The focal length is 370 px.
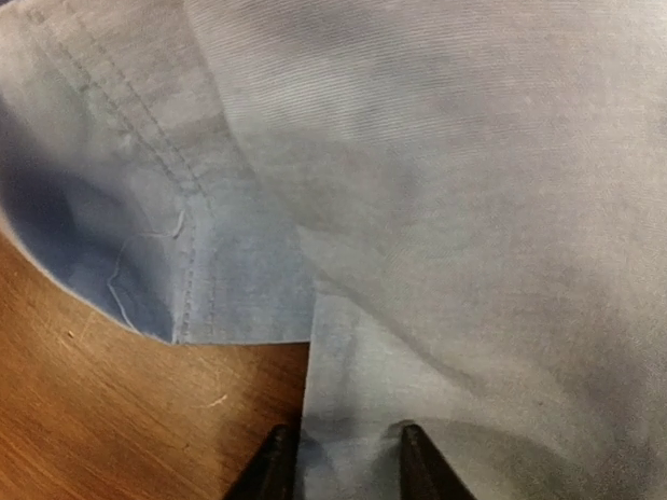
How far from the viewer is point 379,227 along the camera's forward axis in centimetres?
9.4

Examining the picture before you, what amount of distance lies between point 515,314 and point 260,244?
0.240ft

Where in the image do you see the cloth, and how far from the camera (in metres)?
(444, 154), 0.088 metres

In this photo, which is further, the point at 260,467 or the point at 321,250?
the point at 321,250

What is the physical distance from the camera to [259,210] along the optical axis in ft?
0.313

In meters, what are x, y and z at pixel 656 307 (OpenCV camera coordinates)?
(0.110, 0.020, 0.089)

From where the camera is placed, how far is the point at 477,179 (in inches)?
3.55

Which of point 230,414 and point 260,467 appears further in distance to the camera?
point 230,414

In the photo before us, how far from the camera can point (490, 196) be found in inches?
3.58

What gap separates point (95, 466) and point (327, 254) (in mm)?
111

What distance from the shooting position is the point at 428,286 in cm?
9.3

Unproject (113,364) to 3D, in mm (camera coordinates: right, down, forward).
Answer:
(-68, 35, 95)

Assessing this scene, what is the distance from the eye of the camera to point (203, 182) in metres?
0.095

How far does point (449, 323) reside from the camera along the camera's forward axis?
0.093 metres

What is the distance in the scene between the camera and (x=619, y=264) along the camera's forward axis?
9.0 centimetres

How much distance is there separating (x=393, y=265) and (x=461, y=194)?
0.085 ft

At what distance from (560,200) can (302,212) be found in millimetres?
73
